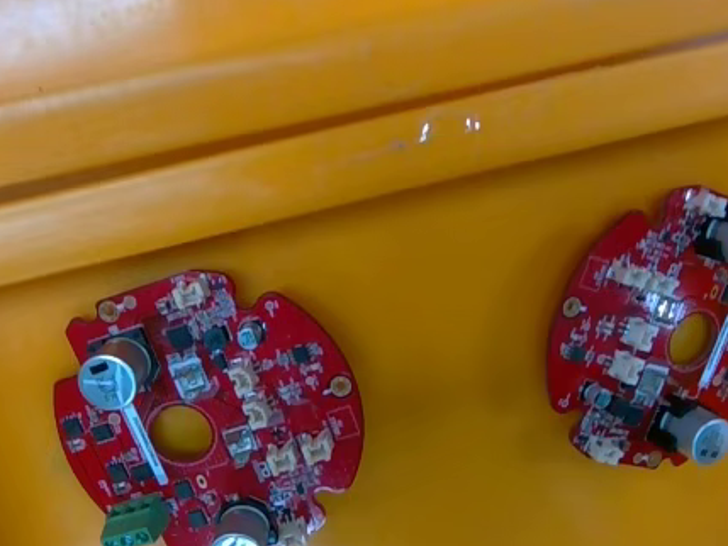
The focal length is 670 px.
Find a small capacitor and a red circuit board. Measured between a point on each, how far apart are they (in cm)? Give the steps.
Small capacitor: at (705, 438), depth ≈ 20.4 cm
Red circuit board: at (302, 385), depth ≈ 19.4 cm
Difference in the image plane ≈ 12.5 cm
Depth difference = 20.4 − 19.4 = 1.0 cm
Total distance = √(difference in the image plane² + depth difference²) = √(12.5² + 1.0²) = 12.5 cm
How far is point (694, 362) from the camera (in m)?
0.219
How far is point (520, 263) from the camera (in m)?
0.208
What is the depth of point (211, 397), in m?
0.195
